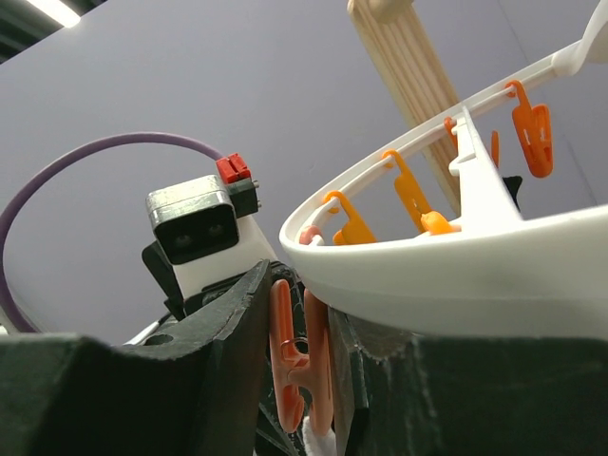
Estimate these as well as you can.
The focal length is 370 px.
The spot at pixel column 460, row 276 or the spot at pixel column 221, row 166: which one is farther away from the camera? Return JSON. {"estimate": "spot at pixel column 221, row 166"}
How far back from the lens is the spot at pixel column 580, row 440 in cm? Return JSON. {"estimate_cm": 2.9}
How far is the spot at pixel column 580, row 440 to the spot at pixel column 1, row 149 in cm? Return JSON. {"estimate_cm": 86.7}
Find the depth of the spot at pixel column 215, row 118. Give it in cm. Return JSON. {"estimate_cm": 67.1}
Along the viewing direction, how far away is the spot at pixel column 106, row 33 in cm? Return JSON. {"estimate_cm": 64.6}
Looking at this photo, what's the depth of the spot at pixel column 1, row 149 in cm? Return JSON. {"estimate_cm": 66.0}
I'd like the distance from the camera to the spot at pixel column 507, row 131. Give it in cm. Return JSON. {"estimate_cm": 71.4}
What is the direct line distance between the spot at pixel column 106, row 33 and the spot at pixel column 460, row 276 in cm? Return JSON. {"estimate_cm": 77.3}
